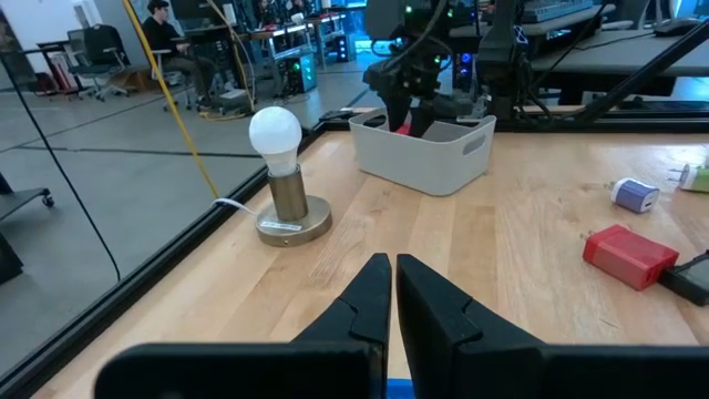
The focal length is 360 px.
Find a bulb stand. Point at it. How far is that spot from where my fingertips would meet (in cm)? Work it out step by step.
Where the fingertips would meet: at (390, 265), depth ~ 11.0 cm
Bulb stand: at (294, 221), depth ~ 44.8 cm
Forward = object depth - fingertip depth = 44.8 - 11.0 = 33.8 cm
Right of the fingertips ~ -8.9 cm
Down from the fingertips ~ 0.3 cm
Straight-line distance = sqrt(forward**2 + right**2 + down**2) = sqrt(33.8**2 + (-8.9)**2 + 0.3**2) = 35.0 cm
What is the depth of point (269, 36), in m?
3.980
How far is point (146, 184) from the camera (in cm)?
266.0
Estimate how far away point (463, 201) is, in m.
0.488
